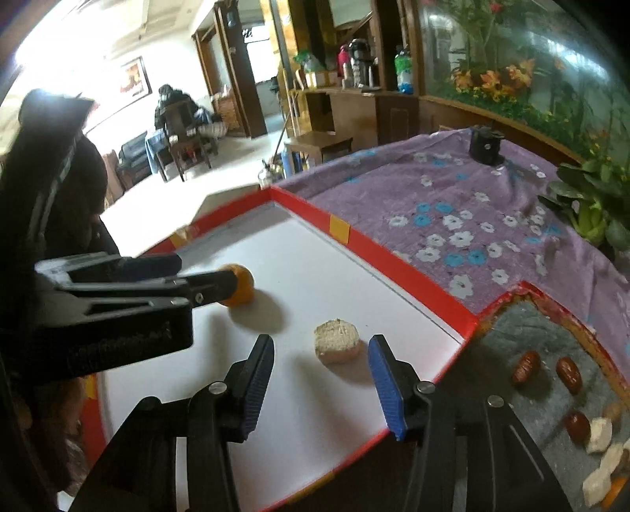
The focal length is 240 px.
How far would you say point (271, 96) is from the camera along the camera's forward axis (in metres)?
3.261

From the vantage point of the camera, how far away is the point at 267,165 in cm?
179.9

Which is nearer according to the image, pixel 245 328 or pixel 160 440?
pixel 160 440

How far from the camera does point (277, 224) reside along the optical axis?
9.96 inches

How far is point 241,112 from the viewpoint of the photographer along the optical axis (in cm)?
285.6

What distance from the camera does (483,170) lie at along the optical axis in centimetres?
30.4

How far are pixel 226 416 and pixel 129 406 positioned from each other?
13.9 cm

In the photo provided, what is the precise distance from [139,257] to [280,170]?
6.306ft

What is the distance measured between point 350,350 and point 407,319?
0.051 meters

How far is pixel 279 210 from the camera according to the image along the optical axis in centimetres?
27.1

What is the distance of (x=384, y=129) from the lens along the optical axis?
47.26 inches

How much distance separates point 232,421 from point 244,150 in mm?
3379

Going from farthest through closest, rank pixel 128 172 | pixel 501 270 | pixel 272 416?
pixel 128 172 → pixel 501 270 → pixel 272 416

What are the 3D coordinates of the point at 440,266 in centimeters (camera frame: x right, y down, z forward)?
(10.8, -1.2, 19.5)

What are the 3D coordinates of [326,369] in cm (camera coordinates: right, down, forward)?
(0.5, 5.4, 14.0)

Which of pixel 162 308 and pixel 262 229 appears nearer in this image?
pixel 162 308

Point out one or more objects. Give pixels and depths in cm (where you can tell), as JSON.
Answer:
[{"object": "mandarin", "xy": [242, 290]}, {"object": "grey tray", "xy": [512, 335], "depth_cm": 13.2}]

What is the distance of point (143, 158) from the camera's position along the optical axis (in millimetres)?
2814
